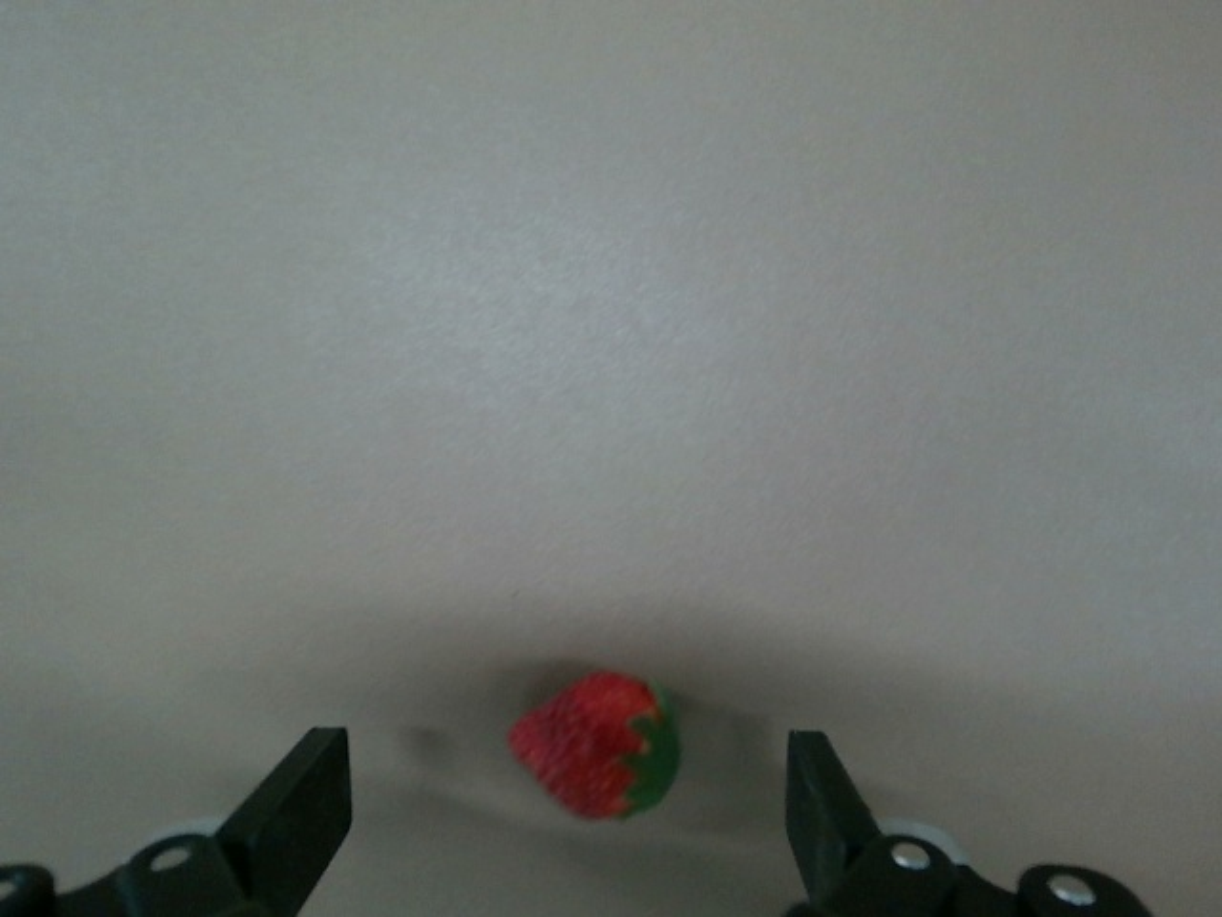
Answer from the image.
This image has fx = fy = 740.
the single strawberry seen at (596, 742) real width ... 0.03m
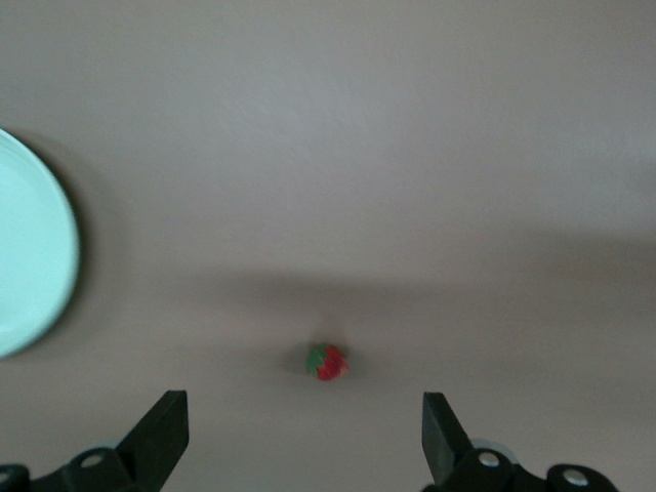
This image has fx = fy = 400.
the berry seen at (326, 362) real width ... 0.03m
